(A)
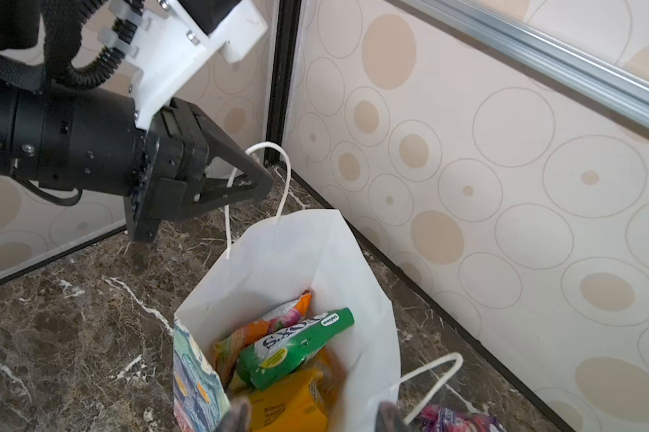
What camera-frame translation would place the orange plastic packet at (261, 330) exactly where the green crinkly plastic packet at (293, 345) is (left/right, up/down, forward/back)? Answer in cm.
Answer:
4.2 cm right, then 0.1 cm down, then 5.1 cm back.
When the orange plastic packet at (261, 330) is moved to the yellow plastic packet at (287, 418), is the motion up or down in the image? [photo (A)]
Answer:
Down.
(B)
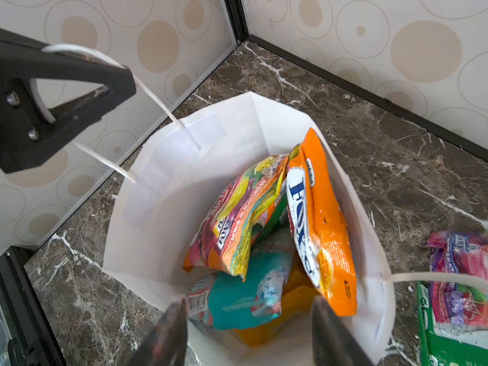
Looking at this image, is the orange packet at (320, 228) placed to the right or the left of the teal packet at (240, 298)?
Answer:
Right.
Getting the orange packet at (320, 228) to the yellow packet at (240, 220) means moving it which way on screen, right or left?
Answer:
Left.
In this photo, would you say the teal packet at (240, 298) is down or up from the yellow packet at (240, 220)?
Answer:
Down.
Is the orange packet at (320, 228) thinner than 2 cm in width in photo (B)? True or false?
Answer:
False.
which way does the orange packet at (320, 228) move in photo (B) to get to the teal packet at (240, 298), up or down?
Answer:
Down.
